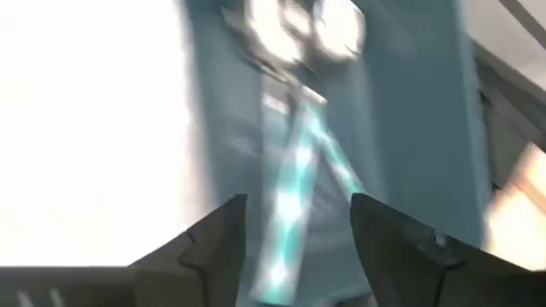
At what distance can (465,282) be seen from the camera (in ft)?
0.174

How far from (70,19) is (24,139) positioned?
7.6cm

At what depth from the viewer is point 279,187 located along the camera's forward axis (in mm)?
203

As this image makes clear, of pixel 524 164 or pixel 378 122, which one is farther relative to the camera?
pixel 524 164

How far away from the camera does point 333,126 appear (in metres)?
0.209

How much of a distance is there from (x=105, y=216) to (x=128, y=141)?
4.8 centimetres

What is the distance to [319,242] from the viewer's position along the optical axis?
20.3 centimetres

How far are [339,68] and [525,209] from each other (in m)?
0.201

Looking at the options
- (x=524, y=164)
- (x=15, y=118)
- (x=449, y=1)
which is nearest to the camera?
(x=449, y=1)

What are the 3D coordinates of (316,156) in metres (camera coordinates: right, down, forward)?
(0.029, 0.002, 0.205)

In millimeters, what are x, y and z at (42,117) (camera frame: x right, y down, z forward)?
(-136, -21, 175)

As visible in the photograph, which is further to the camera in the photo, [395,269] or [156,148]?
[156,148]

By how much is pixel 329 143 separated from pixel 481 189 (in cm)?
9.0

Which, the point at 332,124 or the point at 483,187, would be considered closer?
the point at 483,187

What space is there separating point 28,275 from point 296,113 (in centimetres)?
18.2

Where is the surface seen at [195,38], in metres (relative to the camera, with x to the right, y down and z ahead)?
(-0.050, -0.075, 0.194)

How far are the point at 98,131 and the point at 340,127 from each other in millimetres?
156

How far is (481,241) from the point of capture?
0.157 metres

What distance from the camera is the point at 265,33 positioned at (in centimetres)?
18.2

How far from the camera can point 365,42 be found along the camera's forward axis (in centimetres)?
20.6

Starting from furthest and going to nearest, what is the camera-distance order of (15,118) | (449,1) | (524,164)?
(524,164) → (15,118) → (449,1)

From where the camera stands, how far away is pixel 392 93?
0.656 feet

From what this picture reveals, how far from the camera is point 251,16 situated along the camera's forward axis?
0.179 m
